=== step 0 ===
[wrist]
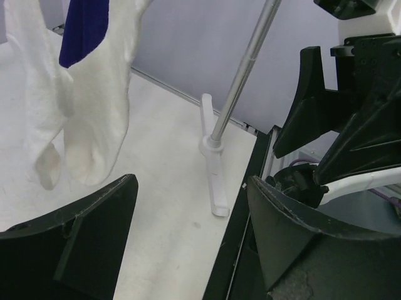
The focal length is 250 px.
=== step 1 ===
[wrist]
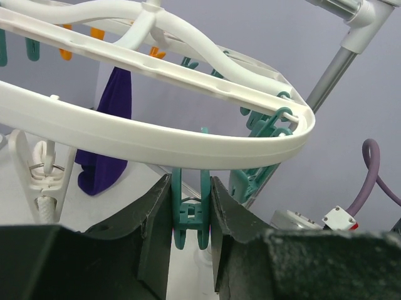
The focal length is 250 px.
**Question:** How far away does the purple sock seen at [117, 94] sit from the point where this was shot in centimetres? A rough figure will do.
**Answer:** 48 cm

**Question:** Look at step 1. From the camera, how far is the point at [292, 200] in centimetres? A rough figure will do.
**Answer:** 65 cm

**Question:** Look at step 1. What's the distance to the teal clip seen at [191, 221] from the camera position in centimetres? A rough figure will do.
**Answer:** 13 cm

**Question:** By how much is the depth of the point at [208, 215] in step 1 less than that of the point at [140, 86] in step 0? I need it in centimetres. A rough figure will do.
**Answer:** 56 cm

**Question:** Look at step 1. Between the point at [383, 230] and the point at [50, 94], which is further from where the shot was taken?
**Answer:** The point at [50, 94]

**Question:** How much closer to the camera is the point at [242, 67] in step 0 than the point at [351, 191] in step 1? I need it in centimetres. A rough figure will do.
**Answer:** 14 cm

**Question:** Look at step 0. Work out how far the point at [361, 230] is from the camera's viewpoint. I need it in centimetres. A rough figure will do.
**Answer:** 7 cm

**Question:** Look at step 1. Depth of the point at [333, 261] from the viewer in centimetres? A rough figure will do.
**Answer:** 3 cm

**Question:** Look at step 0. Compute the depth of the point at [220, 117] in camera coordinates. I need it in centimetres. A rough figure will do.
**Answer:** 52 cm

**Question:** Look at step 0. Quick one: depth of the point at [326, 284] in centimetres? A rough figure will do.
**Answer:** 6 cm

